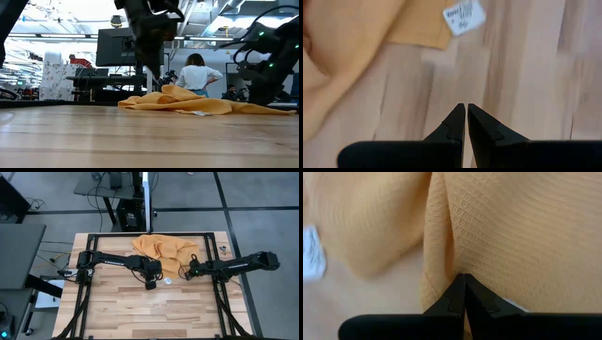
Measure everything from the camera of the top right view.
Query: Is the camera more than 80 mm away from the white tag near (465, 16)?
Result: Yes.
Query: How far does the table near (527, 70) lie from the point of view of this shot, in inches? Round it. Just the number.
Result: 8
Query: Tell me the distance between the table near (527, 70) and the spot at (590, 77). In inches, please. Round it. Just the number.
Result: 4
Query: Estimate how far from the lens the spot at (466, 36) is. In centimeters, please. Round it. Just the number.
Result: 19
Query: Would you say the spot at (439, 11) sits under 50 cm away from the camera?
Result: Yes.
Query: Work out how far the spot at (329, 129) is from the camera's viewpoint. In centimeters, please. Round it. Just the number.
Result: 19
